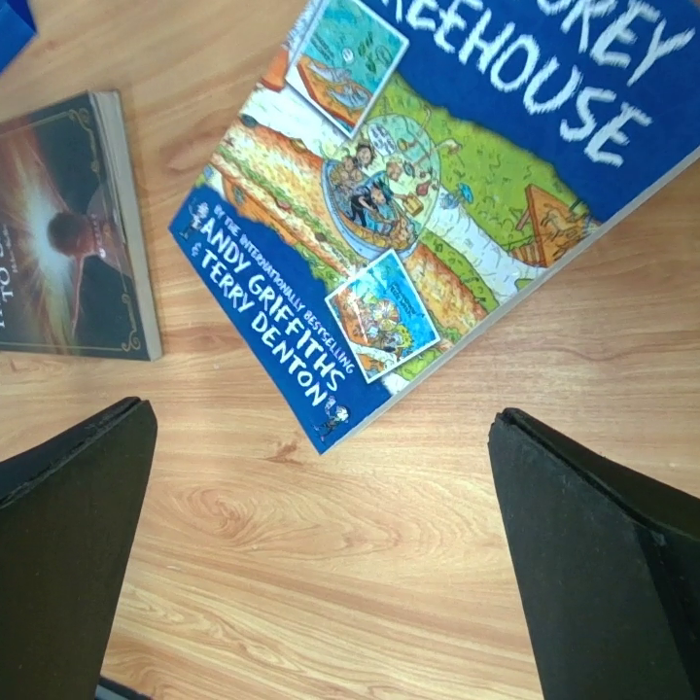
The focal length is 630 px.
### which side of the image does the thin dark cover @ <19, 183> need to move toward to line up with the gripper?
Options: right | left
right

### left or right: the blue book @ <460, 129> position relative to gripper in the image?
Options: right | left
right

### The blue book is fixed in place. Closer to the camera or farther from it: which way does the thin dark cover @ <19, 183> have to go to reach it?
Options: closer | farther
closer

